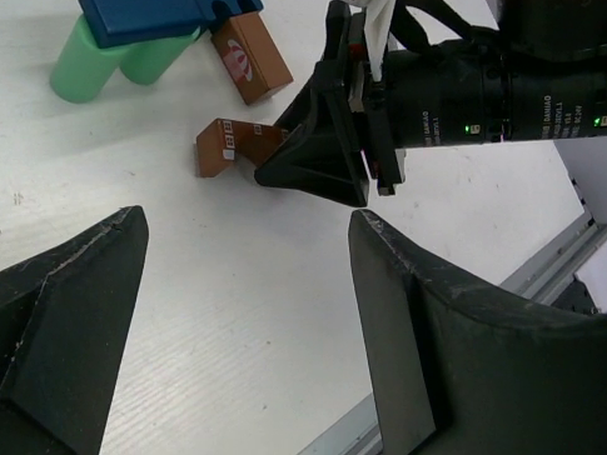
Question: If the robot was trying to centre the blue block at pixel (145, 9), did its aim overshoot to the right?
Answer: yes

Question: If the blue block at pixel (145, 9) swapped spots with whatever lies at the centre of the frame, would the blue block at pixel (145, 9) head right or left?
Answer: right

